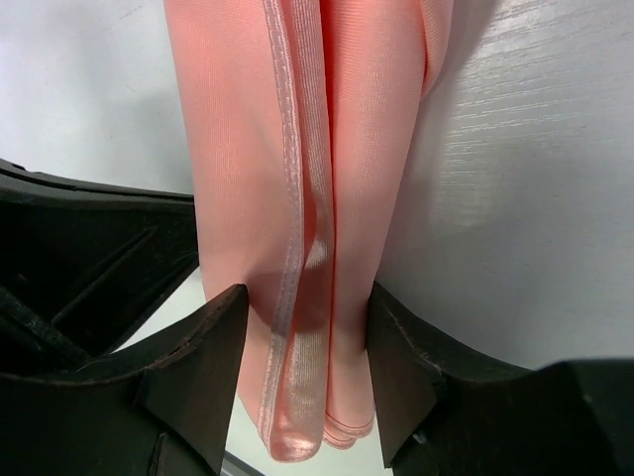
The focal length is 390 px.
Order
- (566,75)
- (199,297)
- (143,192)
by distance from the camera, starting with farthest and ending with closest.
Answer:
1. (199,297)
2. (143,192)
3. (566,75)

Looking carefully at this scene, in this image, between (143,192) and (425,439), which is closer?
(425,439)

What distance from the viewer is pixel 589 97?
0.085 meters

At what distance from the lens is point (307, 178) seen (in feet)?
0.369

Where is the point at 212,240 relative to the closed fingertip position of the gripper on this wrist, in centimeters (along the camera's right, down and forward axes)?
(-3.6, -1.9, 0.1)

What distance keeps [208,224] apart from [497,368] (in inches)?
4.40

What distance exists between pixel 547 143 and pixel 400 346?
2.36 inches

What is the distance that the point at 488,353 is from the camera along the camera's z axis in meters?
0.128

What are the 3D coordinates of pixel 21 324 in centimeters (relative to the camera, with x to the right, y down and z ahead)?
(-9.4, 2.6, 12.2)

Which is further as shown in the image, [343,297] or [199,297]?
[199,297]

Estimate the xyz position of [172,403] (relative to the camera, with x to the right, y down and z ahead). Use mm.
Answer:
(-27, 30, 73)

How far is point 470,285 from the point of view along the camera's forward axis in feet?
0.400

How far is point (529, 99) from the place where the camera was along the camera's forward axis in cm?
9.2

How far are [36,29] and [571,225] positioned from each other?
286 mm

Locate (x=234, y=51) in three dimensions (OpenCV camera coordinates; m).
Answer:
(-0.025, -0.056, 0.115)

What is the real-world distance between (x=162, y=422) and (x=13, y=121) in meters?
0.351

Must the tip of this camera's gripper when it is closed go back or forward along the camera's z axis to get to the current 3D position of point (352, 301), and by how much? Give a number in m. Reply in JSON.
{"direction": "back", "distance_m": 0.022}

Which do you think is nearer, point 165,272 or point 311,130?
point 311,130

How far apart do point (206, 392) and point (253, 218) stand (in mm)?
61

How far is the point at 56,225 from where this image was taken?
0.129m

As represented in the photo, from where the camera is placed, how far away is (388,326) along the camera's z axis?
0.332 feet

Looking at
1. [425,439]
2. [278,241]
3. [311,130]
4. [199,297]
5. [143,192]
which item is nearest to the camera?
[425,439]

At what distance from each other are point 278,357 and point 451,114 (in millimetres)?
95

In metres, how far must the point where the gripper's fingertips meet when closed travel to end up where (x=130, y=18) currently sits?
0.140

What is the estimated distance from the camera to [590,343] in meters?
0.106

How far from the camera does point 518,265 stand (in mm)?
110

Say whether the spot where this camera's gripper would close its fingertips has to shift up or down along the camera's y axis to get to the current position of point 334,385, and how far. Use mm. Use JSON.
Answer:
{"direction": "down", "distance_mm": 33}
